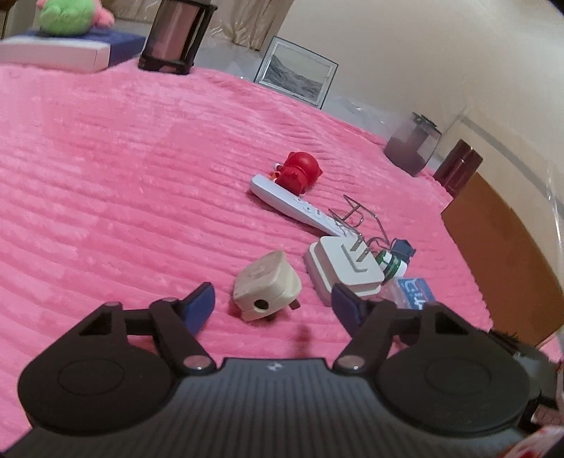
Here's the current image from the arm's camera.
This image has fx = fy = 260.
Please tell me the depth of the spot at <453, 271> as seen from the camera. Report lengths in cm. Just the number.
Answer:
32.4
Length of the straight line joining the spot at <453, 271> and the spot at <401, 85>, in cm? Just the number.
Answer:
127.9
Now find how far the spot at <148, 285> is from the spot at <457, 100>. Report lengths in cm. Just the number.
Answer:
182.1
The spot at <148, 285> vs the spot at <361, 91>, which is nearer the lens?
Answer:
spot at <148, 285>
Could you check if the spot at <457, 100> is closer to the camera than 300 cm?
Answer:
yes
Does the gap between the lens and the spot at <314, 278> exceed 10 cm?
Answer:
yes
